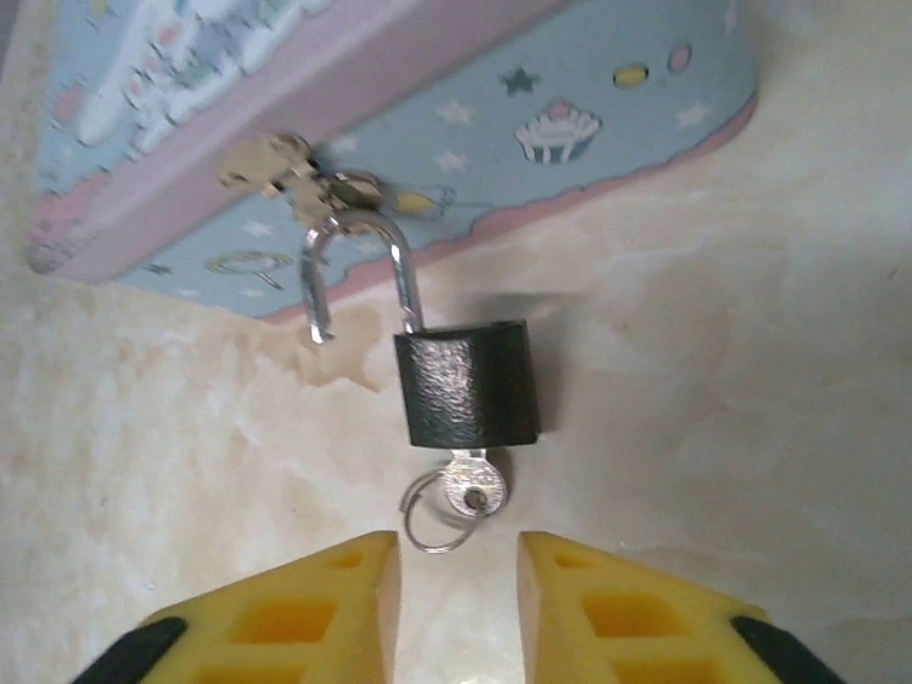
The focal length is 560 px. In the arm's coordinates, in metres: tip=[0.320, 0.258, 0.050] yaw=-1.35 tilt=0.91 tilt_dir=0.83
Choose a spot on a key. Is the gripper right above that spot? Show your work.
Key: at (473, 489)
Going straight down, the gripper lands at: (567, 542)
Gap right in the image ≈ -0.023 m
Gap up in the image ≈ 0.011 m
Image right, in the arm's axes = (cos(yaw), sin(yaw)) = (cos(-1.35), sin(-1.35)) = (0.219, -0.976)
Image up, in the arm's axes = (-sin(yaw), cos(yaw)) = (0.976, 0.219)
Move = gap right × image right + gap up × image up = -0.023 × (0.219, -0.976) + 0.011 × (0.976, 0.219) = (0.006, 0.025) m
Target = tip + move = (0.320, 0.258) + (0.006, 0.025) = (0.326, 0.283) m
Length of the move = √(0.006² + 0.025²) = 0.026 m
Lined up (within 0.02 m)? 0.026 ≥ 0.02, so no
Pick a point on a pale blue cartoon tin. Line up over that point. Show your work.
Pale blue cartoon tin: at (570, 100)
Going straight down, the gripper lands at: (567, 542)
Gap right in the image ≈ 0.022 m
Gap up in the image ≈ 0.081 m
Image right, in the arm's axes = (cos(yaw), sin(yaw)) = (cos(-1.35), sin(-1.35)) = (0.219, -0.976)
Image up, in the arm's axes = (-sin(yaw), cos(yaw)) = (0.976, 0.219)
Move = gap right × image right + gap up × image up = 0.022 × (0.219, -0.976) + 0.081 × (0.976, 0.219) = (0.084, -0.004) m
Target = tip + move = (0.320, 0.258) + (0.084, -0.004) = (0.404, 0.254) m
Length of the move = √(0.084² + (-0.004)²) = 0.084 m
Lined up before moving (within 0.02 m)? 0.084 ≥ 0.02, so no
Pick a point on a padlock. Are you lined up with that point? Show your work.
Padlock: at (469, 386)
Going straight down, the gripper lands at: (567, 542)
Gap right in the image ≈ -0.013 m
Gap up in the image ≈ 0.034 m
Image right, in the arm's axes = (cos(yaw), sin(yaw)) = (cos(-1.35), sin(-1.35)) = (0.219, -0.976)
Image up, in the arm's axes = (-sin(yaw), cos(yaw)) = (0.976, 0.219)
Move = gap right × image right + gap up × image up = -0.013 × (0.219, -0.976) + 0.034 × (0.976, 0.219) = (0.030, 0.020) m
Target = tip + move = (0.320, 0.258) + (0.030, 0.020) = (0.350, 0.278) m
Length of the move = √(0.030² + 0.020²) = 0.036 m
Lined up (within 0.02 m)? 0.036 ≥ 0.02, so no
